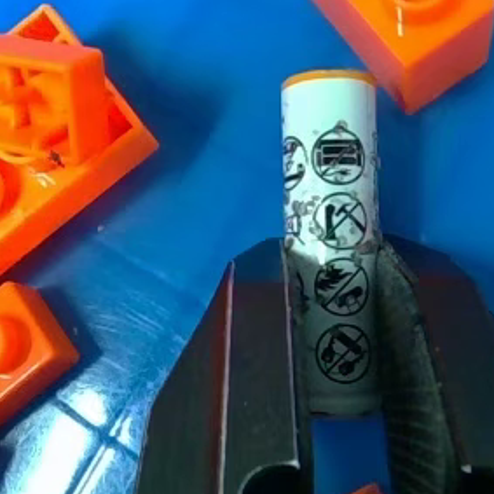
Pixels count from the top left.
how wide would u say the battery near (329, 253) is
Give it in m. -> 0.012
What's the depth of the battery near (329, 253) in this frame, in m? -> 0.092
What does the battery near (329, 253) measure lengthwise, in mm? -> 46
